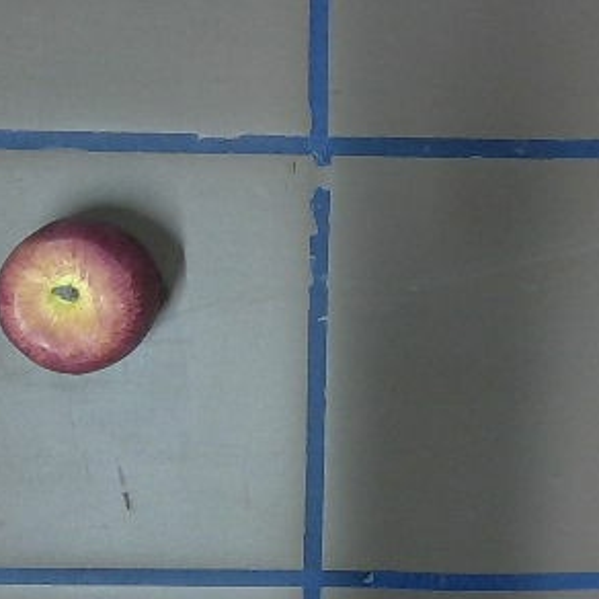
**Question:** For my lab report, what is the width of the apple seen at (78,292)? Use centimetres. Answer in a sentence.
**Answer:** Side to side, the width of the apple seen at (78,292) is about 7.5 centimetres.

